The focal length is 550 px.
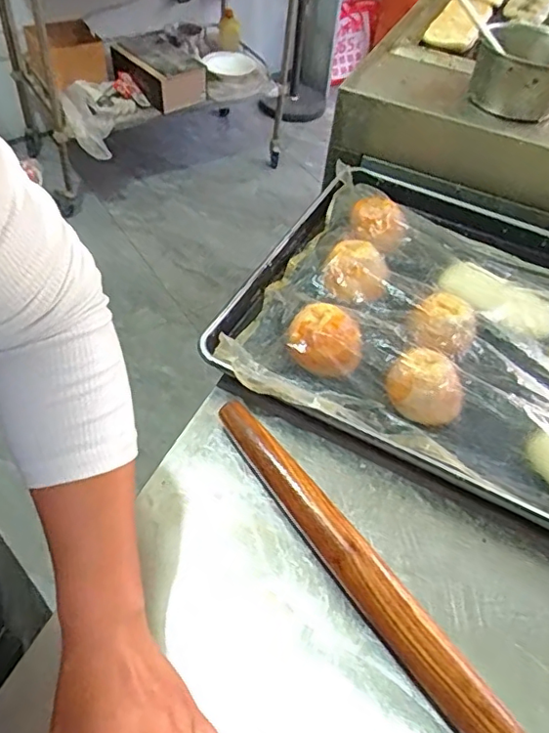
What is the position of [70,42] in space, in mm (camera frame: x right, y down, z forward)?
(-580, -922, 1581)

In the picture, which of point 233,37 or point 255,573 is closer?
point 255,573

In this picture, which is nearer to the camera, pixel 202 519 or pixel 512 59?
pixel 202 519

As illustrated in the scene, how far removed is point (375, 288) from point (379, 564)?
0.289 metres

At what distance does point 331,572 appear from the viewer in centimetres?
43.1

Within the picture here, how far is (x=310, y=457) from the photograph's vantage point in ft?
1.644

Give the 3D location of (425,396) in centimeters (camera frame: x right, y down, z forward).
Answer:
(13.9, 2.7, 51.0)

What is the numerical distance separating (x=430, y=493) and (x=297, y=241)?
343mm

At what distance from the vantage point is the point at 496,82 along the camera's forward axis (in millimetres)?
694

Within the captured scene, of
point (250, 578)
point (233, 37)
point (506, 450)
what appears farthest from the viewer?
point (233, 37)

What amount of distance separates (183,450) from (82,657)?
0.650ft

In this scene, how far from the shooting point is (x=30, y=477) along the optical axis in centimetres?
34.0

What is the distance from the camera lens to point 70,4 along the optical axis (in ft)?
5.067

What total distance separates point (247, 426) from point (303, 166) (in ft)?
5.555

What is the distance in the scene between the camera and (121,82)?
64.77 inches

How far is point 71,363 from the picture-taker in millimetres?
321

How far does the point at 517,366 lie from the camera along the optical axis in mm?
534

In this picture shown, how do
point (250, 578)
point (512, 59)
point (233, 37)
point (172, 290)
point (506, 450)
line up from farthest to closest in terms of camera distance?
point (233, 37)
point (172, 290)
point (512, 59)
point (506, 450)
point (250, 578)

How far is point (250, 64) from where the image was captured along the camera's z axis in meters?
1.804

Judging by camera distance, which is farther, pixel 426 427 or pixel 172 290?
pixel 172 290

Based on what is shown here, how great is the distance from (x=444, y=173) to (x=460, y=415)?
1.249ft

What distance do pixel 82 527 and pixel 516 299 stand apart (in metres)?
0.501

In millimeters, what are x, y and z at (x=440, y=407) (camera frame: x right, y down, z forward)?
(151, 37, 506)
